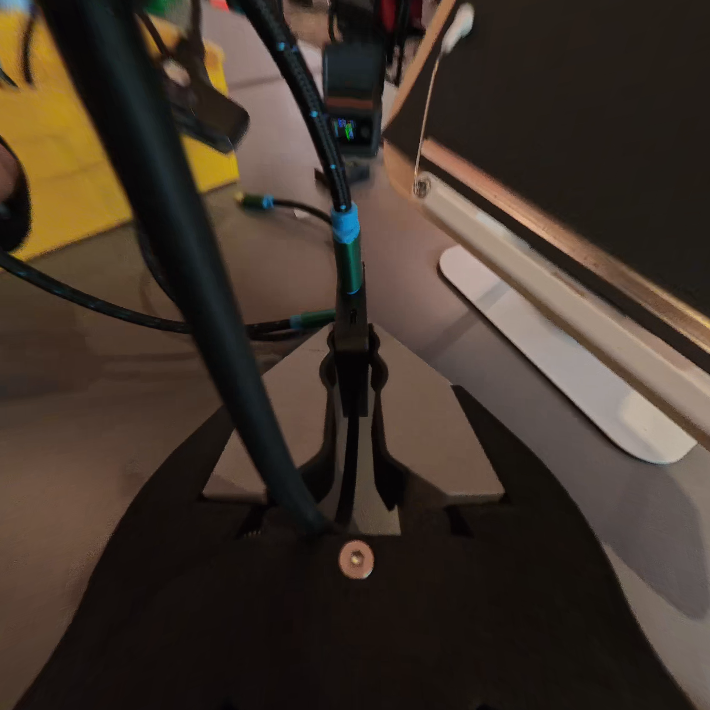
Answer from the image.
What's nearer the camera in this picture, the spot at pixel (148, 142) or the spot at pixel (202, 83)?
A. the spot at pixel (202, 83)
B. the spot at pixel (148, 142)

B. the spot at pixel (148, 142)

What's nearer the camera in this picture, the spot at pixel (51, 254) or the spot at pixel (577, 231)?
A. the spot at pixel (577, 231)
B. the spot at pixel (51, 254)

A. the spot at pixel (577, 231)

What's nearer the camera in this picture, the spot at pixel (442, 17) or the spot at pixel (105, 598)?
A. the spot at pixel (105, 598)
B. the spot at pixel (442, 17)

A. the spot at pixel (105, 598)

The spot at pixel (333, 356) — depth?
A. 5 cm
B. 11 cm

B. 11 cm

